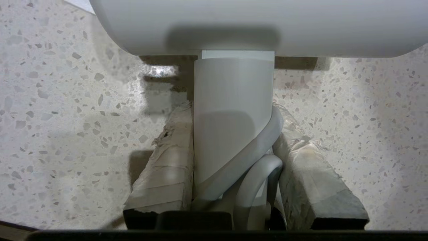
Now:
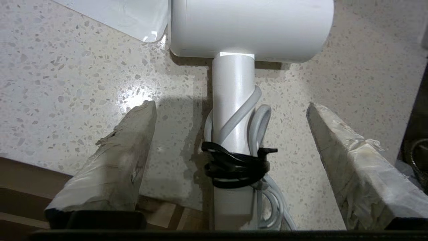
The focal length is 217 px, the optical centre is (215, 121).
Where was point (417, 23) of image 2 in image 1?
out of view
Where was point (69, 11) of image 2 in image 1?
out of view
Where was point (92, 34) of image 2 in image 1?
[23, 8]
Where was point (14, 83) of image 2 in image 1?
out of view
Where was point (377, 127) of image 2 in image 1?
out of view
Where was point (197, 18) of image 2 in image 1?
out of view
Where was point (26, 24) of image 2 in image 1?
out of view
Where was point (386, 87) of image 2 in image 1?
out of view
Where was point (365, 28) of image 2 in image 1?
out of view
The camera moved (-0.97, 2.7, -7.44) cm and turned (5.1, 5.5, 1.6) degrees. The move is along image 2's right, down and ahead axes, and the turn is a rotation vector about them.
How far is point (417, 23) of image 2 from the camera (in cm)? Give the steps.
In image 1: out of view, so can't triangulate
Depth ~ 28.4 cm
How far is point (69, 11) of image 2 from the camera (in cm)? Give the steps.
In image 1: out of view, so can't triangulate
Depth ~ 17.9 cm
